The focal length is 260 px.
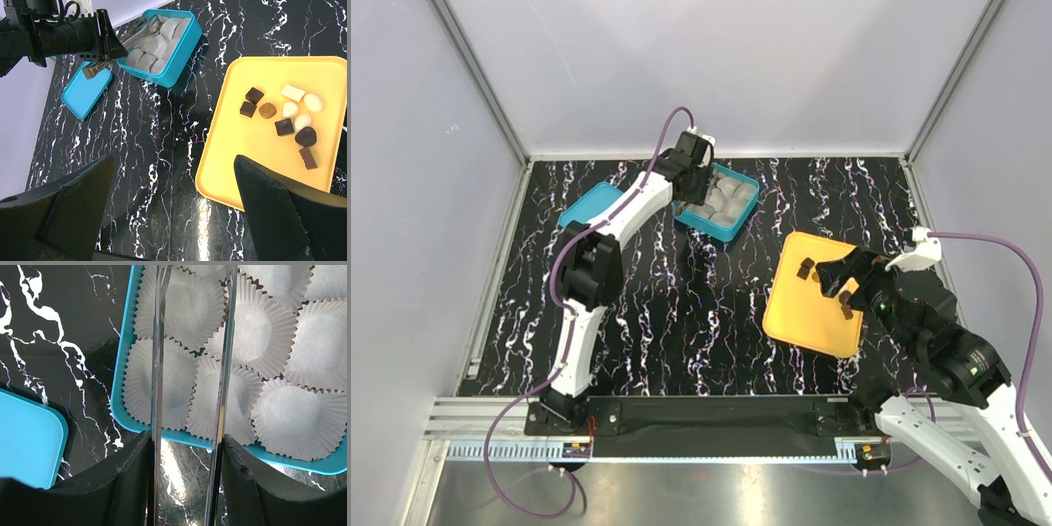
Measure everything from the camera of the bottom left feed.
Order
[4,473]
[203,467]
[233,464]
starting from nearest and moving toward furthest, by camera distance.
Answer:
1. [233,464]
2. [203,467]
3. [4,473]

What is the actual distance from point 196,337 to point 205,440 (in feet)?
0.265

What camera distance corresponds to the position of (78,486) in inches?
2.82

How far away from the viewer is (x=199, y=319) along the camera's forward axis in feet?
0.671

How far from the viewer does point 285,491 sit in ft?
0.219

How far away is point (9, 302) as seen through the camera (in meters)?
0.258

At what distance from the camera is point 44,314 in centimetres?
25.4

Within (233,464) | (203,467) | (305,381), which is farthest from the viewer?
(203,467)

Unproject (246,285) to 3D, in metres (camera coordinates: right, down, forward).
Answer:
(0.056, -0.084, 0.199)

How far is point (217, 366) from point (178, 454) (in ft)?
0.320

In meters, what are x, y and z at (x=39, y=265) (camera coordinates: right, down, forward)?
(-0.122, -0.118, 0.249)

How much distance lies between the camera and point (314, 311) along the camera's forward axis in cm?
19.7

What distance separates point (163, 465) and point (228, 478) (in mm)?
144

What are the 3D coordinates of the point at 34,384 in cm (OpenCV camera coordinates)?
(-13.6, -1.1, 26.5)

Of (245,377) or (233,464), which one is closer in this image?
(233,464)

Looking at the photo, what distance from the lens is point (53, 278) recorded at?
0.249 meters

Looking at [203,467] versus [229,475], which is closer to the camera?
[229,475]

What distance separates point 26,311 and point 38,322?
0.015m

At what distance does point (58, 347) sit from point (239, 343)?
0.169m

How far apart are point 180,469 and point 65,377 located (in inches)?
5.62

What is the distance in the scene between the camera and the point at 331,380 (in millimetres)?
205

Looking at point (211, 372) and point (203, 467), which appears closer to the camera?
point (211, 372)

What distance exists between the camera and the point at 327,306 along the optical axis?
0.192 meters
